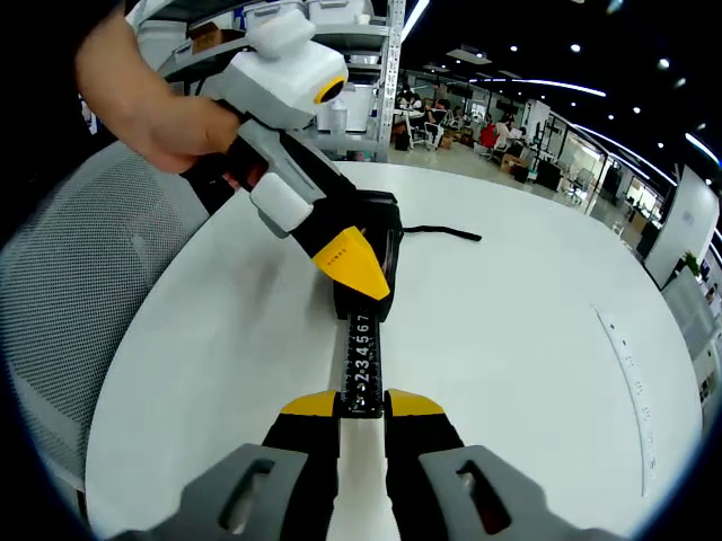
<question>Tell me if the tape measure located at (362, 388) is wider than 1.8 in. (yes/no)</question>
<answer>No</answer>
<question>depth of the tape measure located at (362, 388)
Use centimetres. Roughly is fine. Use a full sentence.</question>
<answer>The tape measure located at (362, 388) lies at roughly 12 cm from the camera.</answer>
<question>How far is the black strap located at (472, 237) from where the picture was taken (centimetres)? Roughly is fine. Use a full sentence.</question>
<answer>In camera coordinates, the black strap located at (472, 237) has a depth of 29 cm.</answer>
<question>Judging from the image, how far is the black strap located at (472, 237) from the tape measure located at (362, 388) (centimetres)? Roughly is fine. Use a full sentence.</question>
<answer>Taking depth into account, the black strap located at (472, 237) and the tape measure located at (362, 388) are 25 cm apart.</answer>
